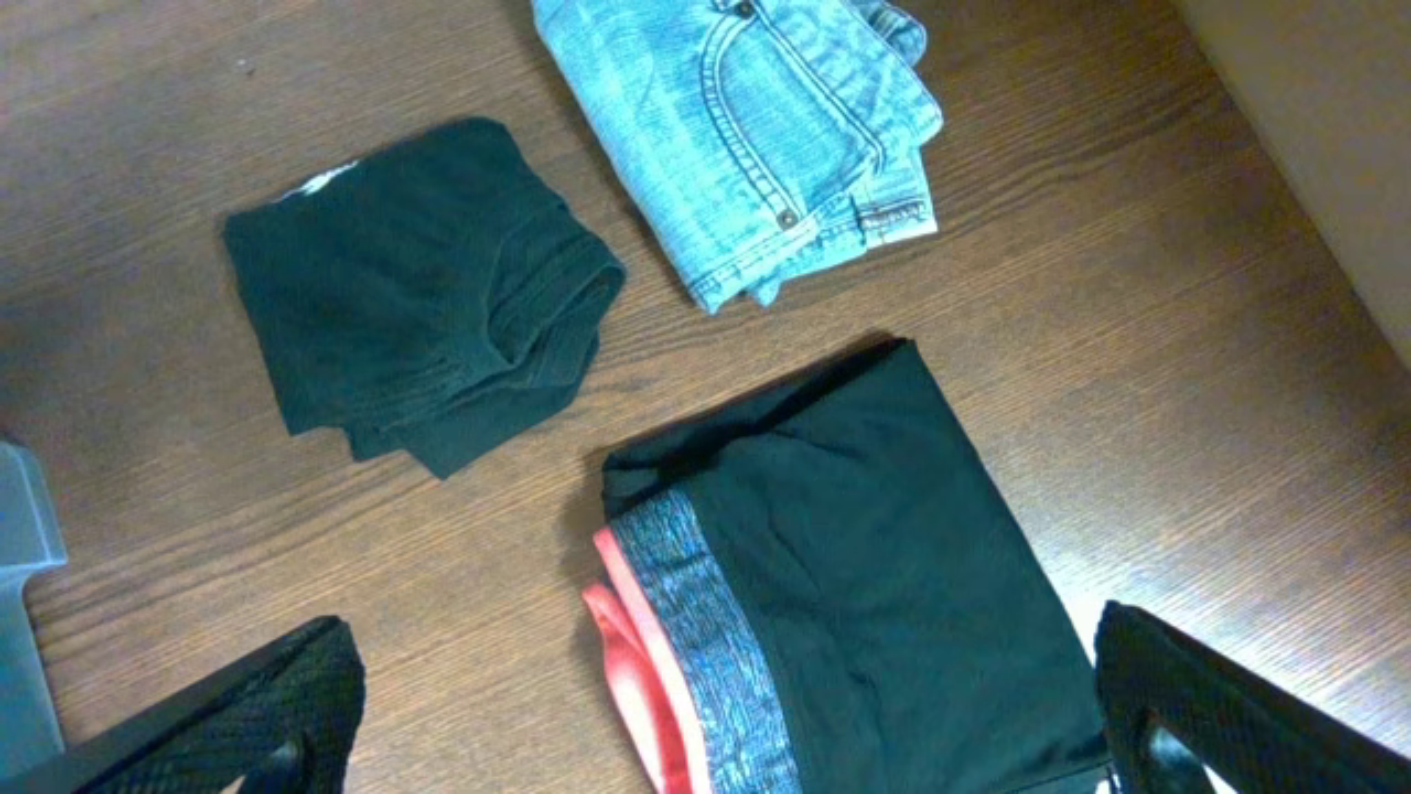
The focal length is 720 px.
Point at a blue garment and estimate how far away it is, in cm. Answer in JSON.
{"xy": [761, 109], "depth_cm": 35.1}
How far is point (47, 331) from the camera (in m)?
0.36
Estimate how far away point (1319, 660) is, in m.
0.35
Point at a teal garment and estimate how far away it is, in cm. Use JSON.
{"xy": [428, 279], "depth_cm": 33.7}
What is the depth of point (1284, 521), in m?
0.37
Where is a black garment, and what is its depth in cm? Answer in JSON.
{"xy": [894, 594], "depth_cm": 33.3}
